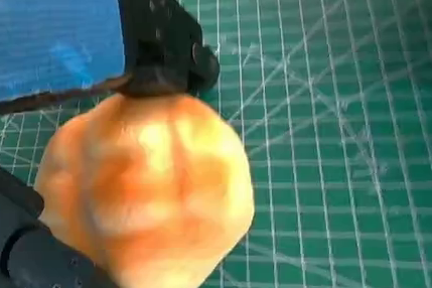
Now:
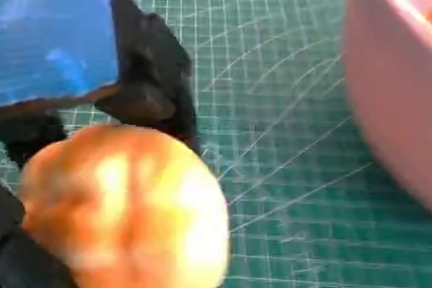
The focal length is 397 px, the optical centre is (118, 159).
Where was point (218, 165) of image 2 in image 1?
[261, 70]
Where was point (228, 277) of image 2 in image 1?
[276, 188]
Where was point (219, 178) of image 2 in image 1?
[263, 83]
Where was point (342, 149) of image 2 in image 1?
[414, 32]
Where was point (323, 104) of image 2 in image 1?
out of view
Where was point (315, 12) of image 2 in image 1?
out of view
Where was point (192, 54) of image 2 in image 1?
out of view
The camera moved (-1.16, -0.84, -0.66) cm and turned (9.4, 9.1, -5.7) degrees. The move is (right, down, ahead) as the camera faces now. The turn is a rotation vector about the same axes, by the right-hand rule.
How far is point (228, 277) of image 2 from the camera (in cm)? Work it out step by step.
Match in image 1: (276, 188)
Lens distortion: small
Without the rotation = (276, 188) rotated by (-9.4, -9.1, 5.7) degrees = (203, 264)
Parallax in x = 203 - 228 = -25 px
Pixels from centre = 203 - 118 = 85 px
Depth = (focal length * move right - pixels from centre * move ahead) / parallax = (397 * (-1.16) - 85 * (-0.66)) / (-25) = (-460.52 - (-56.1)) / (-25) = -404.42 / (-25) = 16.2 cm
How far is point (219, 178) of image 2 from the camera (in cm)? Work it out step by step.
Match in image 1: (263, 83)
Lens distortion: small
Without the rotation = (263, 83) rotated by (-9.4, -9.1, 5.7) degrees = (197, 162)
Parallax in x = 197 - 219 = -22 px
Pixels from centre = 197 - 118 = 79 px
Depth = (focal length * move right - pixels from centre * move ahead) / parallax = (397 * (-1.16) - 79 * (-0.66)) / (-22) = (-460.52 - (-52.14)) / (-22) = -408.38 / (-22) = 18.6 cm
